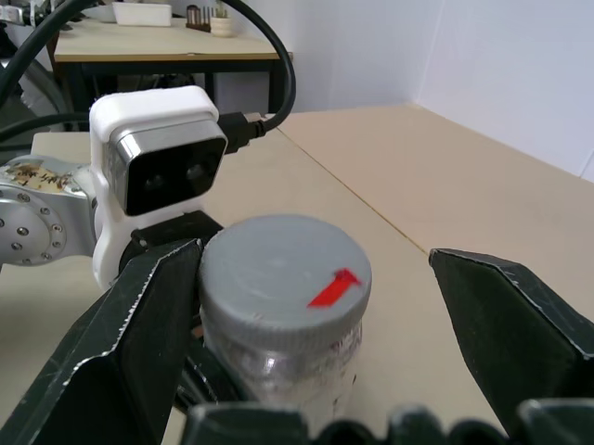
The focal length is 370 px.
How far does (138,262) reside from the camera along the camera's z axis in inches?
2.94

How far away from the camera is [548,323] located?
0.062 meters

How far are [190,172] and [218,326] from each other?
77mm

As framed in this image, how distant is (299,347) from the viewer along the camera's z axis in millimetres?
86

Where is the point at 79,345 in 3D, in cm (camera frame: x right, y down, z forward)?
(-3.3, 2.0, 5.8)

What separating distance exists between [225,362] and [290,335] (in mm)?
27

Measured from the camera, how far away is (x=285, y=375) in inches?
3.61

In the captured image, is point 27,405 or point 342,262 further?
point 342,262

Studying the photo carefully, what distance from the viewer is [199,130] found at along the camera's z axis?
13.9 centimetres

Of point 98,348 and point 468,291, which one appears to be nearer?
point 98,348

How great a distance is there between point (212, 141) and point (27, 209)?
0.133 metres

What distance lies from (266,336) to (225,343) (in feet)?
0.048

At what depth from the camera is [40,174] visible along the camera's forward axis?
0.678 feet

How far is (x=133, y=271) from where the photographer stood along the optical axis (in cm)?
7.2

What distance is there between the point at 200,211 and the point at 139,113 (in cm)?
6.6

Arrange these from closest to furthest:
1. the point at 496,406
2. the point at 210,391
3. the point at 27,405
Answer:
the point at 27,405
the point at 496,406
the point at 210,391

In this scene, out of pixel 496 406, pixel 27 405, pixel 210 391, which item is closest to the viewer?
pixel 27 405

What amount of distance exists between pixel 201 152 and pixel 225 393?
87 millimetres

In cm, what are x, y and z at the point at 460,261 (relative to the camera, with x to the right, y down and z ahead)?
(4.1, 1.0, 8.6)

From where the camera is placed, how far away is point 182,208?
0.568 feet

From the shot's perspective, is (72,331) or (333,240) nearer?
(72,331)

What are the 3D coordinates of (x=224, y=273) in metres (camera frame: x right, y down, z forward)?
(-0.016, 0.013, 0.089)

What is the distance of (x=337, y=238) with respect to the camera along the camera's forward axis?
0.111 m
